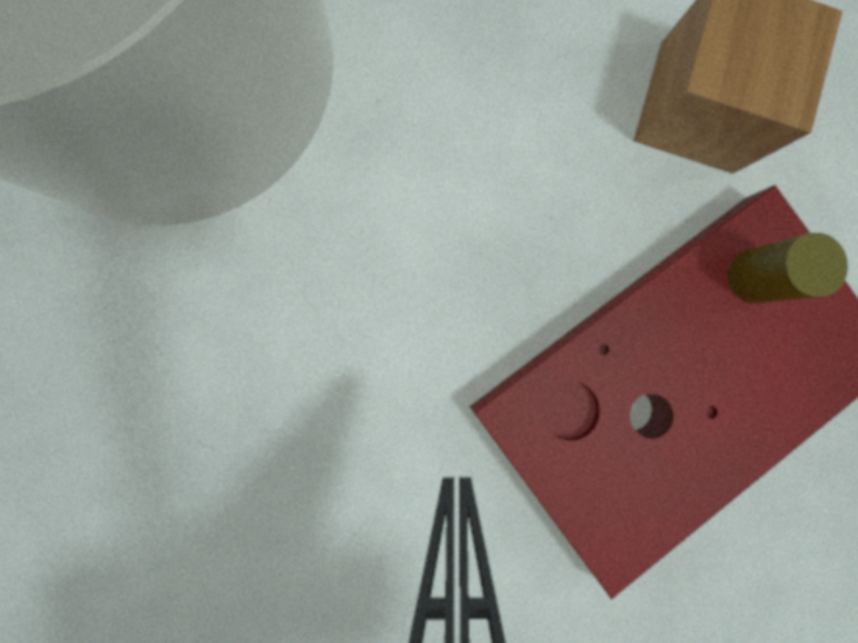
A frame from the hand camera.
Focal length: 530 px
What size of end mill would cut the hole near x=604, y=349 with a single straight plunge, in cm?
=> 0.4
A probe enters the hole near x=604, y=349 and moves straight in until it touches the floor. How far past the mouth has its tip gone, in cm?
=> 0.4
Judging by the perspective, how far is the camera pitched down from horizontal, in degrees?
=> 88
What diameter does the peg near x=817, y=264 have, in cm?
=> 2.0
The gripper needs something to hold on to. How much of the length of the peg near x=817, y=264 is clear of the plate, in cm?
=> 3.1
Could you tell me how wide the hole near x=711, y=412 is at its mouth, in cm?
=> 0.5
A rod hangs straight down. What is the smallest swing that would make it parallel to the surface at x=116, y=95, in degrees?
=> 0
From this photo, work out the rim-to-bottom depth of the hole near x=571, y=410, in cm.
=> 0.5
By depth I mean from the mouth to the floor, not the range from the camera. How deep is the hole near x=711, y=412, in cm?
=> 0.3
